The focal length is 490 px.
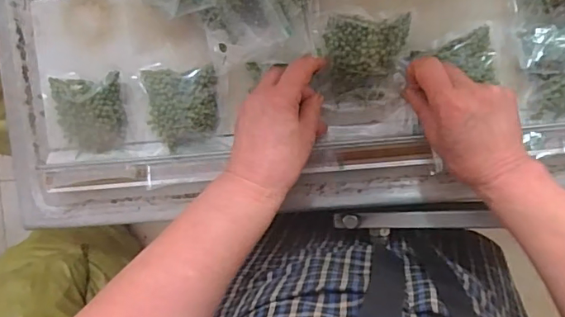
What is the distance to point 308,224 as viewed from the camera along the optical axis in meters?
0.68

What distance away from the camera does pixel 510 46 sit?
45.6 cm

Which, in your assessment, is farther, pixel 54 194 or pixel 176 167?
pixel 54 194

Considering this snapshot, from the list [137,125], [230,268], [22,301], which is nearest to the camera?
[230,268]

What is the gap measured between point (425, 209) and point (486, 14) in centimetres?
20.8

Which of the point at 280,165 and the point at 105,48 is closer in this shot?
the point at 280,165

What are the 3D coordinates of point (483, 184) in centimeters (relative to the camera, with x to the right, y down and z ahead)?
(16.8, 2.2, 40.5)

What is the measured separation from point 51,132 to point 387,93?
37.3 cm

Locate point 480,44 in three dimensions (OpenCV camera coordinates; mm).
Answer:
(185, -107, 454)

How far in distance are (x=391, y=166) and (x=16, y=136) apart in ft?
1.42

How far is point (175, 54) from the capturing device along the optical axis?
20.21 inches

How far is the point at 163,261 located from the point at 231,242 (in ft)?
0.17

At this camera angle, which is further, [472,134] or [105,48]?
[105,48]

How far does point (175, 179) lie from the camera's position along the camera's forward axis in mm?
504

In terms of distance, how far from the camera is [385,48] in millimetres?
445

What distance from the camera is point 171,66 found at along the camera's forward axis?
1.690 feet

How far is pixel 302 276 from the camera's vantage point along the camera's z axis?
45.0 cm

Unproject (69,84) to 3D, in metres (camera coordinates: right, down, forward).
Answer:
(-0.225, -0.078, 0.513)

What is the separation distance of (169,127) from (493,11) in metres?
0.34

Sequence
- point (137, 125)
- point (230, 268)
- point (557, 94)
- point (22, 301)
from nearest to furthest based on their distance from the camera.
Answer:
point (230, 268) → point (557, 94) → point (137, 125) → point (22, 301)

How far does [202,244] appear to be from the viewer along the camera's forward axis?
368 mm

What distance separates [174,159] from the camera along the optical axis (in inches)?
20.18

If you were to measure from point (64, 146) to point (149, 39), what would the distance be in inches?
6.04
